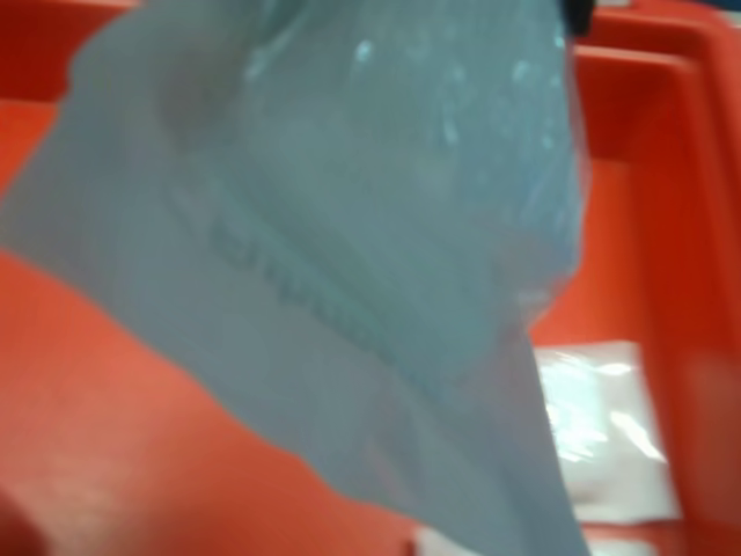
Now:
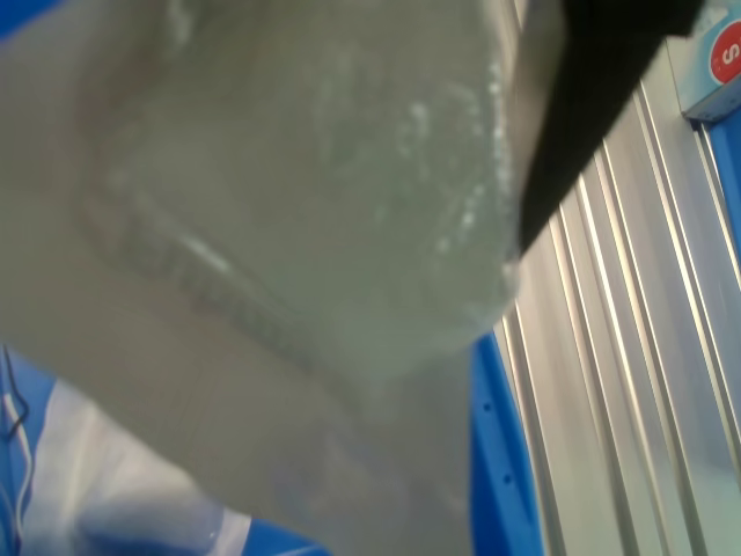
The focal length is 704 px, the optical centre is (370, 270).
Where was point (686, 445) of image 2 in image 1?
out of view
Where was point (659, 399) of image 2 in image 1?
out of view
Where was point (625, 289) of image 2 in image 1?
out of view
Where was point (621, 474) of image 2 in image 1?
out of view
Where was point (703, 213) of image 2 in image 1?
out of view
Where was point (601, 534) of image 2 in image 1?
out of view
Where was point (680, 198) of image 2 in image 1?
out of view
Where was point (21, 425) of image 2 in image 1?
out of view
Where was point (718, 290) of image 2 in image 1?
out of view
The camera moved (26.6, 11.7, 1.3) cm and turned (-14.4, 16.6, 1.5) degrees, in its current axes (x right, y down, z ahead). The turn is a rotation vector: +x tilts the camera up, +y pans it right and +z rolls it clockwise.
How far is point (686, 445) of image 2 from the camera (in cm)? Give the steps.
Match in image 1: out of view, so can't triangulate
Estimated depth ≈ 37.2 cm
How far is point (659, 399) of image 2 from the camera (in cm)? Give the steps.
Match in image 1: out of view, so can't triangulate
Estimated depth ≈ 37.6 cm
